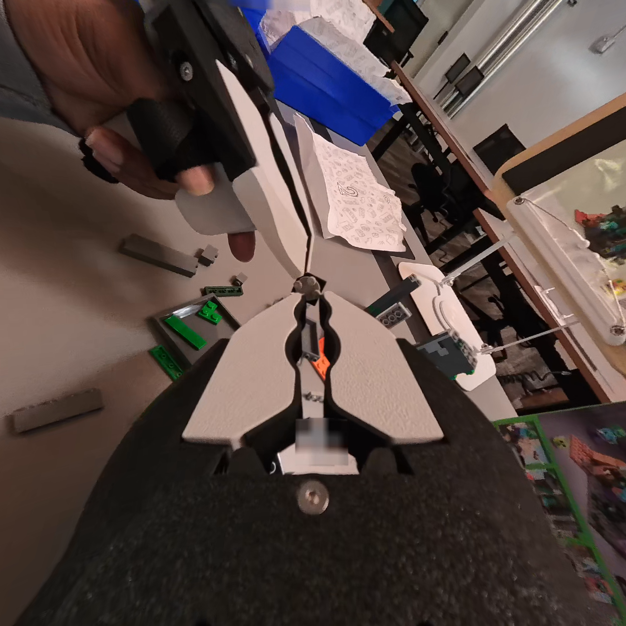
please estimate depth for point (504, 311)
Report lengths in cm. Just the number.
198.9
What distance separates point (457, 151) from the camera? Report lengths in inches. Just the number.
58.2
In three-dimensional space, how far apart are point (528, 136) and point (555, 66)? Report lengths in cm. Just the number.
78.6
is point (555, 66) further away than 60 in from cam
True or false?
True
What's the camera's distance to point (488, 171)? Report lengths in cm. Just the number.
188.3
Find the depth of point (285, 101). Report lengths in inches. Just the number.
19.1
